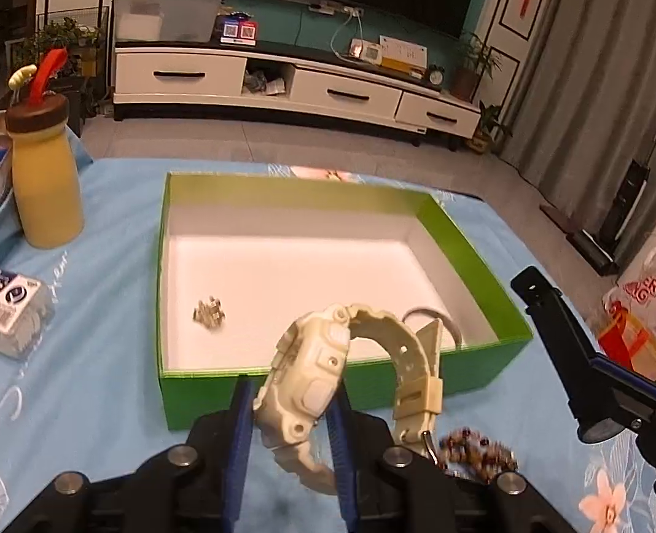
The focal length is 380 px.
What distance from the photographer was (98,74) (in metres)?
1.400

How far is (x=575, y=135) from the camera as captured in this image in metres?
1.978

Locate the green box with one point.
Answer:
[350,385]

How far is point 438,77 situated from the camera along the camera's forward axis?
78.95 inches

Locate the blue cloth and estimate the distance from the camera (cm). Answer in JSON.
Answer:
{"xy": [92, 409], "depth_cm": 20.0}

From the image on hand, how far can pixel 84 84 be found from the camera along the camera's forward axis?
1.263 meters

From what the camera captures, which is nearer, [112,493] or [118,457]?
[112,493]

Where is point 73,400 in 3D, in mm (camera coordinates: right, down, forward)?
(-168, 89, 198)

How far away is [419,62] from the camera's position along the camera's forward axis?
2013 millimetres

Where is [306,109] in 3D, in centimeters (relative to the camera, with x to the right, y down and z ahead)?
(-9.5, -78.9, 178.1)

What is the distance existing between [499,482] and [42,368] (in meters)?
0.277

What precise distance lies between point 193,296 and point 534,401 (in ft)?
1.101

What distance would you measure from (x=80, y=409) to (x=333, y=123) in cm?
193.6

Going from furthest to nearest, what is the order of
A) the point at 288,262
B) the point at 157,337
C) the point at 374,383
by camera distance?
the point at 288,262
the point at 374,383
the point at 157,337

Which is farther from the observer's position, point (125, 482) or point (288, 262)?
point (288, 262)

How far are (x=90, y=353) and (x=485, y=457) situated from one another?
30.5 cm

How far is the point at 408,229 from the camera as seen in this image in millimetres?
432

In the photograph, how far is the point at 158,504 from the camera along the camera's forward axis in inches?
2.18

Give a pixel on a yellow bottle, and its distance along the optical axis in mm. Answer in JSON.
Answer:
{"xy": [46, 182], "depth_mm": 258}

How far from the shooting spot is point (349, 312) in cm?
11.9

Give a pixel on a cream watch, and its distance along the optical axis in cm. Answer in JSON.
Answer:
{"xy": [310, 376], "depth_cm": 9.9}
